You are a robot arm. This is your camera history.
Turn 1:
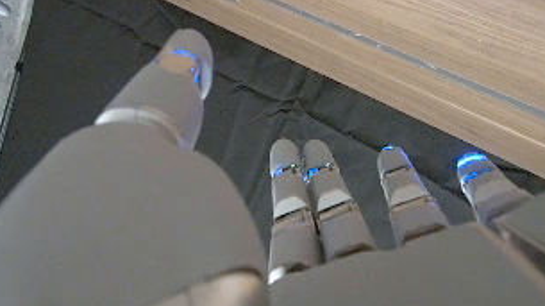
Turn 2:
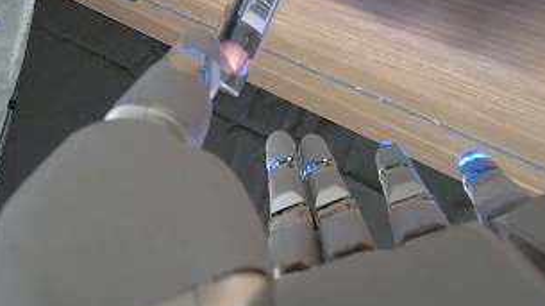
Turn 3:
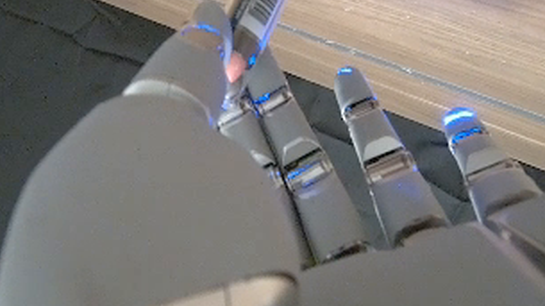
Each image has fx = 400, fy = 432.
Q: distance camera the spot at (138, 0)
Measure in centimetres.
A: Approximately 54.9 cm.
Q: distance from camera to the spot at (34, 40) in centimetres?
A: Around 83.6 cm.
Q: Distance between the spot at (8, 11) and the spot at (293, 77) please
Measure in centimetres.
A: Roughly 65.9 cm in a straight line.
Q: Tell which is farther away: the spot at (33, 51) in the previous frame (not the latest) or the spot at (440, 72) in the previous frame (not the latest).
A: I'd go with the spot at (33, 51) in the previous frame (not the latest).
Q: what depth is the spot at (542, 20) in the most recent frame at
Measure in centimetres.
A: Its depth is about 19.7 cm.
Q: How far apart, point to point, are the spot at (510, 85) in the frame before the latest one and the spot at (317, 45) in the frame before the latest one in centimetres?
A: The distance is about 14.1 cm.
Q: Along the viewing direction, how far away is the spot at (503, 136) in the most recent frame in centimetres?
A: It's about 49.1 cm away.
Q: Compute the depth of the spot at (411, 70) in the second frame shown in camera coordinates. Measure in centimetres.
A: It's roughly 27.9 cm from the lens.
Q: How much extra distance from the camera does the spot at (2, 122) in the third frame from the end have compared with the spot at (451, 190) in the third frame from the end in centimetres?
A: Around 37.6 cm, I think.
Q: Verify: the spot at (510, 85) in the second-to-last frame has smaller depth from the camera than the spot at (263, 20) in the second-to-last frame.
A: No.
